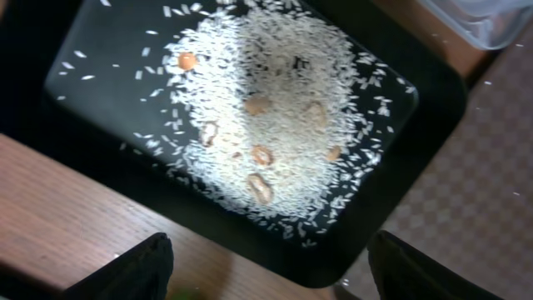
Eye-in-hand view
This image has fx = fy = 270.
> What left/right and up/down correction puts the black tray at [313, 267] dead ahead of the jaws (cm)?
3.8 centimetres right, 11.3 centimetres down.
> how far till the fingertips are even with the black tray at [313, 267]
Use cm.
8.8 centimetres.
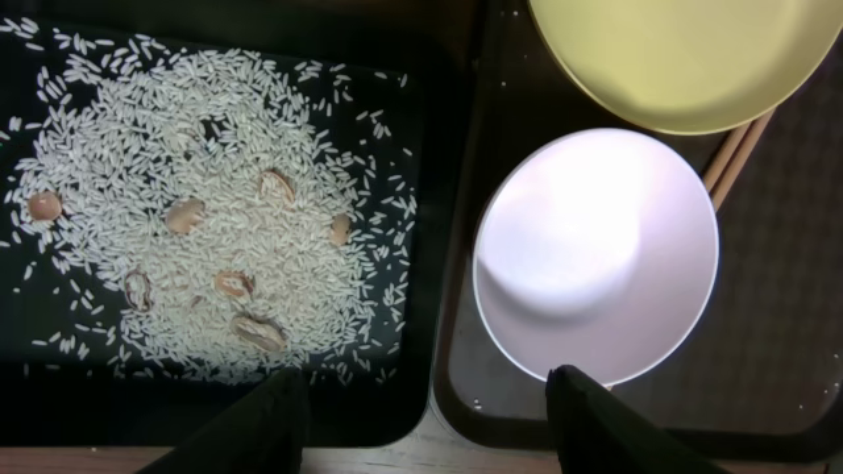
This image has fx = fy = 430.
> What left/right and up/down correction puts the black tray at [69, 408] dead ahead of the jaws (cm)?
16.2 centimetres left, 8.3 centimetres down.
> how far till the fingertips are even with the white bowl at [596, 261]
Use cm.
13.8 centimetres.
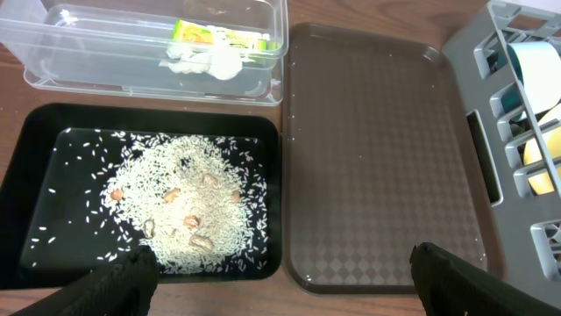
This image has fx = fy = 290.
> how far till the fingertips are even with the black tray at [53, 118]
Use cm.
23.7 centimetres.
